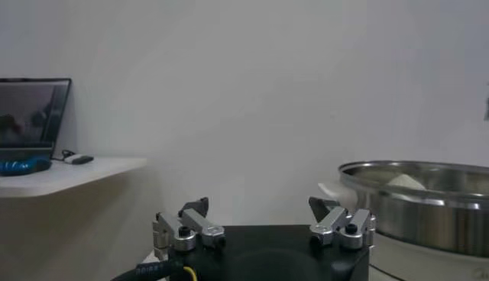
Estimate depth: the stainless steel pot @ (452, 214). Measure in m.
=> about 0.294 meters
